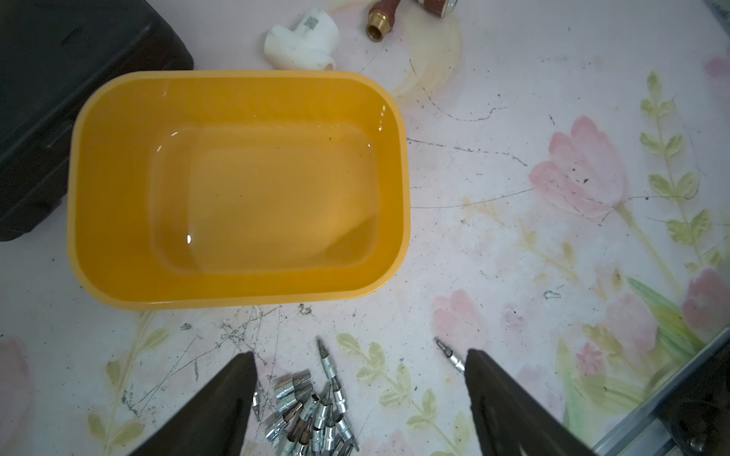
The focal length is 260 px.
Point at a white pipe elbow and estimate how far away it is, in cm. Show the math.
Pixel: (299, 39)
Edges: (265, 38), (339, 40)
Size in the image = √((339 − 265)² + (40 − 38)²) = 74 px
True size ≈ 6.8 cm
Distance from the camera = focal length × true size / size in the image = 260 × 6.8 / 74 = 23.9 cm
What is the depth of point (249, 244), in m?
0.247
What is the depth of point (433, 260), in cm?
26.0
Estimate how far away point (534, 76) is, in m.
0.283
